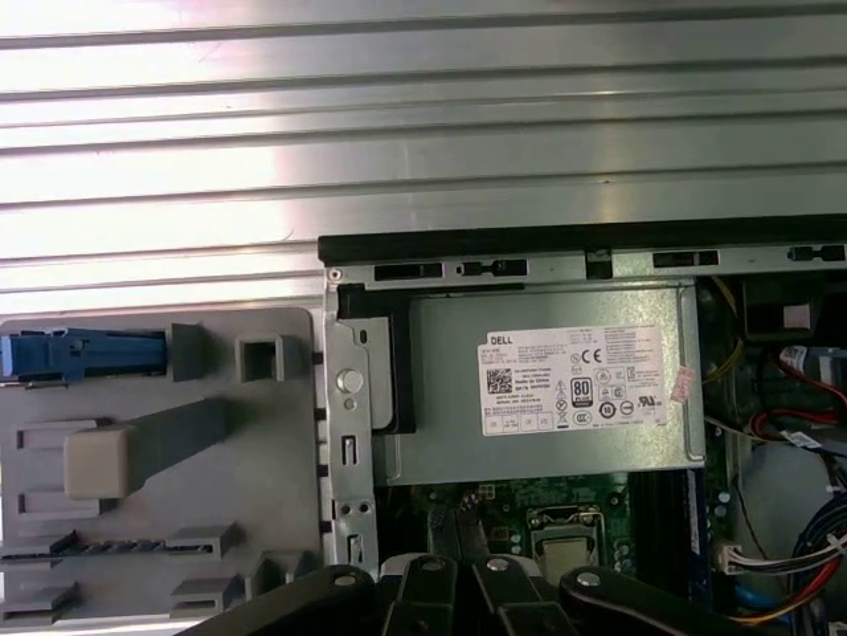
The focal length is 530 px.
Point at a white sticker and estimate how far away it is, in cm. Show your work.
Location: (577, 378)
Endpoints: (481, 384), (663, 373)
Size in pixels = sqrt((663 - 481)^2 + (384 - 373)^2) = 182 px
True size ≈ 7.6 cm
Distance from the camera = focal length * true size / size in pixels = 530 * 7.6 / 182 = 22.1 cm
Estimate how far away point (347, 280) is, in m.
0.206
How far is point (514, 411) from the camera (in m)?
0.215
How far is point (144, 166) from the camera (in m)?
0.373
